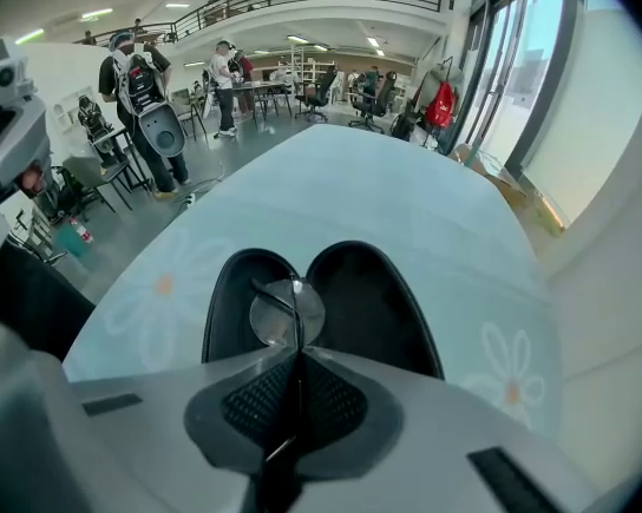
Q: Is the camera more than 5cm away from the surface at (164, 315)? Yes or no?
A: yes
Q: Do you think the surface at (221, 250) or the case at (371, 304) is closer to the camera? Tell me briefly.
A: It looks like the case at (371, 304) is nearer.
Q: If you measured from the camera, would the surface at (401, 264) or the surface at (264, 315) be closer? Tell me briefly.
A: Looks like the surface at (264, 315).
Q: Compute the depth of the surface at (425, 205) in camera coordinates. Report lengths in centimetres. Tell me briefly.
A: Close to 26.1cm.
